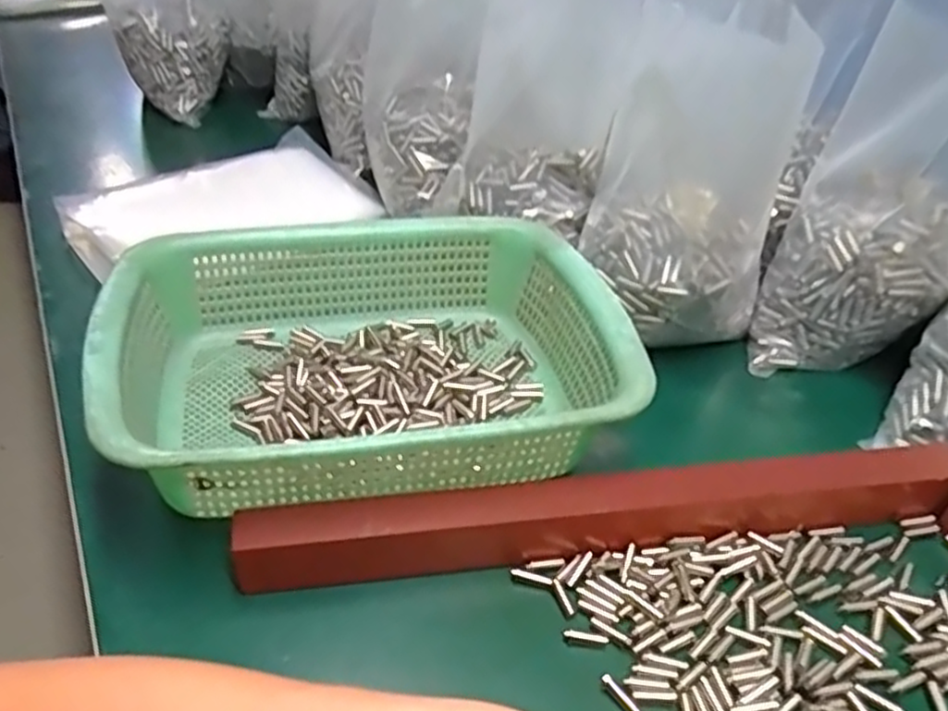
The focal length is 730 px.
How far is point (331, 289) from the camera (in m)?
0.40
